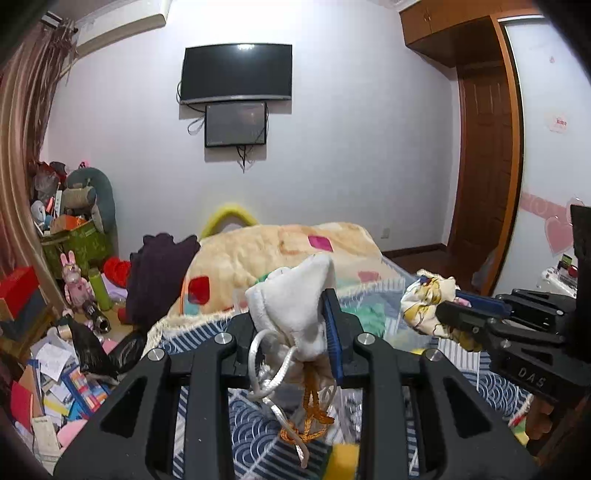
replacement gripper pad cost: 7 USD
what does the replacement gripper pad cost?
The replacement gripper pad costs 7 USD.
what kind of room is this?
It looks like a cluttered bedroom with a bed piled with stuff.
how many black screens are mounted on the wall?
two
Can you see whether the white plush drawstring pouch at (296,295) or the point at (439,214) is farther from the camera?
I'd go with the point at (439,214).
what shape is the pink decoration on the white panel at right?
a heart
